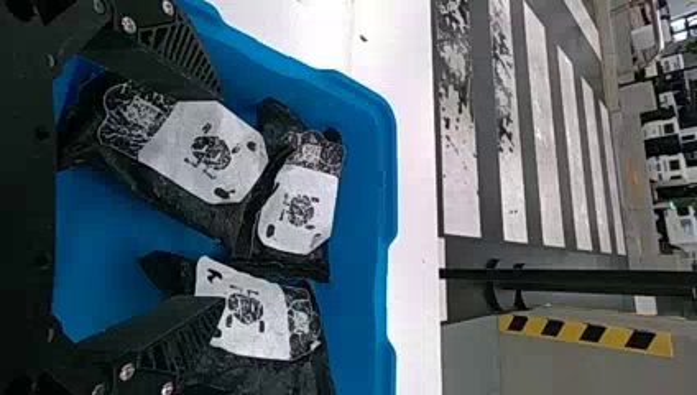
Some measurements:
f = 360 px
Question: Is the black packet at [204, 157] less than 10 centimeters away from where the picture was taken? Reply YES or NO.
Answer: NO

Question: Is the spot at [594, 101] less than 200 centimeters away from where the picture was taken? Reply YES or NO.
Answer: NO

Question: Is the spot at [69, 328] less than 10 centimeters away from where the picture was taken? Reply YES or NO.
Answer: NO

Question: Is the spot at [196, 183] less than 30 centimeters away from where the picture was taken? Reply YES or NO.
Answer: YES

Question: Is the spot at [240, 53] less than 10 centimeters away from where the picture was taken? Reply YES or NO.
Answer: NO

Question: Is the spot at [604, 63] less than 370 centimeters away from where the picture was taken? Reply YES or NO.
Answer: NO

